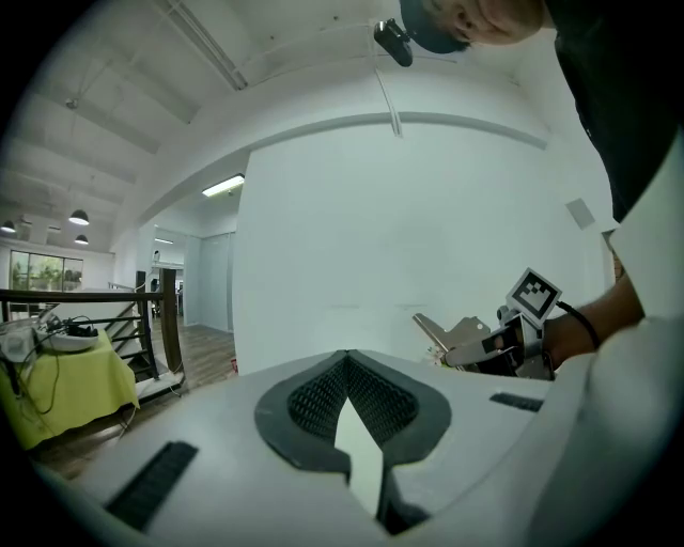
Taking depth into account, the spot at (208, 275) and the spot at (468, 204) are 511.8 cm apart.
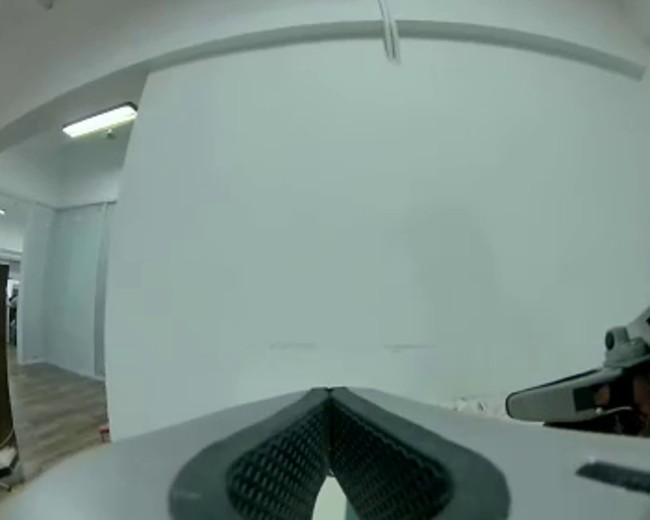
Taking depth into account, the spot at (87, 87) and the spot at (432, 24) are 163.7 cm apart.
